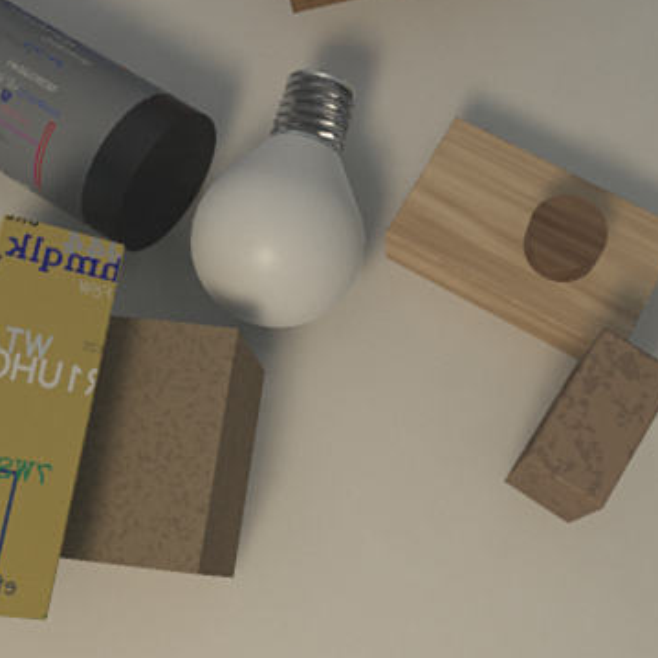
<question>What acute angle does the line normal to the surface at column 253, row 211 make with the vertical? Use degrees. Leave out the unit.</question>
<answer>8</answer>
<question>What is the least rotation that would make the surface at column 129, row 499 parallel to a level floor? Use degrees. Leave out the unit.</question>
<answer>0</answer>
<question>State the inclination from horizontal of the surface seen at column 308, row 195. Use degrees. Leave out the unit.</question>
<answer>29</answer>
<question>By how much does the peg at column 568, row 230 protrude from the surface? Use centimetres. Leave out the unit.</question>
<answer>1.5</answer>
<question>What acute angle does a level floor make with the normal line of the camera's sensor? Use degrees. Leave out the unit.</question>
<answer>75</answer>
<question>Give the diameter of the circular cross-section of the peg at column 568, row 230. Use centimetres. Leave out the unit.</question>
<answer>2.5</answer>
